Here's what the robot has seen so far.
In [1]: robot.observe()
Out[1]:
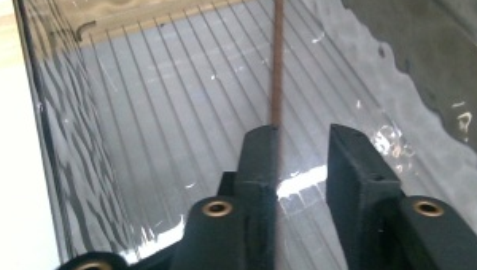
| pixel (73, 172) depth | 11.5cm |
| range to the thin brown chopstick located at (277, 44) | 22.0cm |
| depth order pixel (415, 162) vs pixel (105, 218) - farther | pixel (415, 162) |
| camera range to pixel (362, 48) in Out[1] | 19.7cm |
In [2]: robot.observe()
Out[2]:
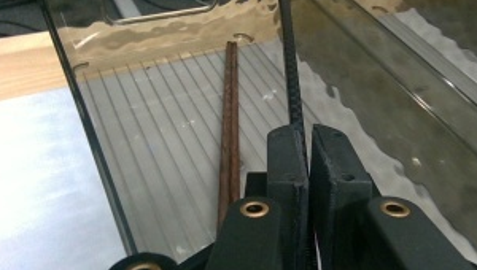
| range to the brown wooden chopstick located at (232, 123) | 24.3cm |
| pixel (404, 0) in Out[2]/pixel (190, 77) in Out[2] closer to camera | pixel (190, 77) in Out[2] |
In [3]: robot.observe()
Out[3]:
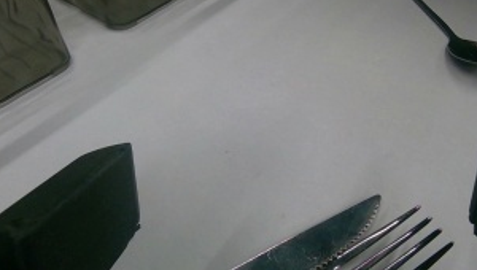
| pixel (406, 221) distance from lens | 14.1cm |
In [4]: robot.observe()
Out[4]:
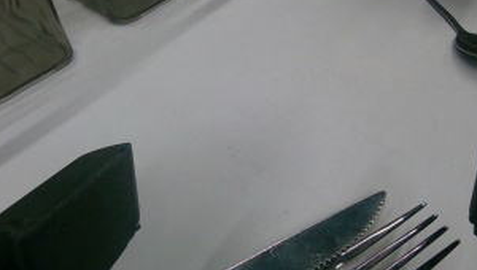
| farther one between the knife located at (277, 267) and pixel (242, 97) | pixel (242, 97) |
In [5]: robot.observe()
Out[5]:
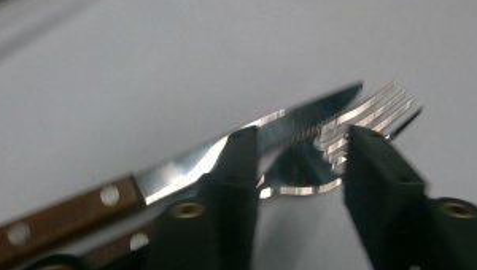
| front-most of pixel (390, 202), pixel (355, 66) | pixel (390, 202) |
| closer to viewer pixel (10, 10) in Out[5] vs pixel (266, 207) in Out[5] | pixel (266, 207) in Out[5] |
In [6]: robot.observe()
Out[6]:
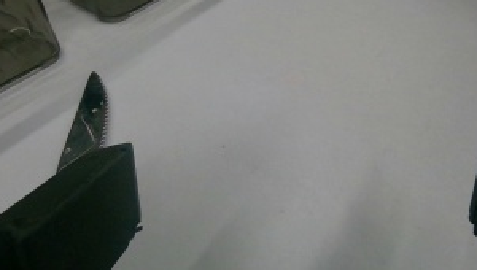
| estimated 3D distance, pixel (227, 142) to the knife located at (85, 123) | 6.4cm |
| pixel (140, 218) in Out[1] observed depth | 16.9cm |
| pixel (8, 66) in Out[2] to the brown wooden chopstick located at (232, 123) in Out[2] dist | 16.6cm |
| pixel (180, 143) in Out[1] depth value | 18.8cm |
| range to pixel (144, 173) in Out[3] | 15.3cm |
